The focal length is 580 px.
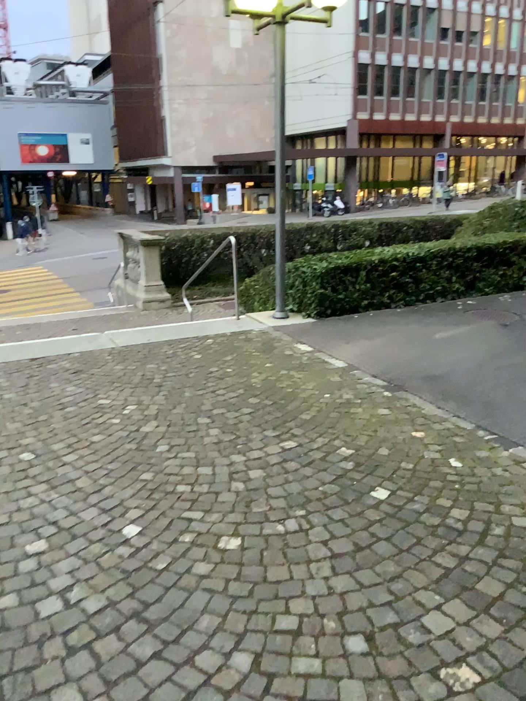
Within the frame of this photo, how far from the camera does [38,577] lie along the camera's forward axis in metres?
2.32

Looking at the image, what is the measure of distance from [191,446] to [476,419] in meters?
1.87

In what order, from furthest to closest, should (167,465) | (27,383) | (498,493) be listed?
(27,383) > (167,465) > (498,493)

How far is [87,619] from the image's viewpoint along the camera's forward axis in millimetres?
2096

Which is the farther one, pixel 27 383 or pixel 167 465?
pixel 27 383

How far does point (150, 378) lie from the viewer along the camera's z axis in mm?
4715

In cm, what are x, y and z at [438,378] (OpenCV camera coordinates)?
(140, 28, 462)

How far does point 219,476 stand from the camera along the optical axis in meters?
3.12

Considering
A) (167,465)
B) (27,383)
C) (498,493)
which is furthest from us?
(27,383)

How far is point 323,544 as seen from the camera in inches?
98.1

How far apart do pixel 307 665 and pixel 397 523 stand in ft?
3.09

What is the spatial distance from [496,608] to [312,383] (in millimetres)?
2571

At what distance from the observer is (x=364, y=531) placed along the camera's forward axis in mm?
2588

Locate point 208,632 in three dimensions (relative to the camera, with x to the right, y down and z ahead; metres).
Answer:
(-0.19, 1.01, 2.02)

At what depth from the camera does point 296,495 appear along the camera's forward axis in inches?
114

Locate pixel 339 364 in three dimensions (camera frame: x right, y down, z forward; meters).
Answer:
(0.67, 0.18, 4.99)

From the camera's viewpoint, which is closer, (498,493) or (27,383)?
(498,493)

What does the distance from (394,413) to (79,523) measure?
216 cm

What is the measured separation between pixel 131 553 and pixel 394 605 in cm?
109

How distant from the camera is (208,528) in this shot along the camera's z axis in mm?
2629

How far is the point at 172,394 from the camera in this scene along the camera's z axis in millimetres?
4367

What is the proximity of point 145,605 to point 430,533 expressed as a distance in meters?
1.24
